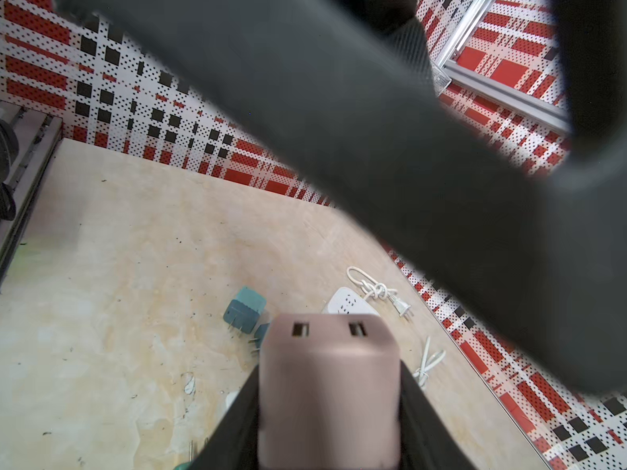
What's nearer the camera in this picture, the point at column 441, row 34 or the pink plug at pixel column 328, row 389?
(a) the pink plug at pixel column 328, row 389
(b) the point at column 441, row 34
a
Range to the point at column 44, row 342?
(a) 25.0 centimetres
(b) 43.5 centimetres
a
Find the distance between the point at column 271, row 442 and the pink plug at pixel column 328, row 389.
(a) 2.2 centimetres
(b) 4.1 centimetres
a
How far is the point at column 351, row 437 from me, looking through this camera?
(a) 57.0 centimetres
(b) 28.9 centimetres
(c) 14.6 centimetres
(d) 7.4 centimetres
d
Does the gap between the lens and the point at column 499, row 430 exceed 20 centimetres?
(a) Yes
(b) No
a
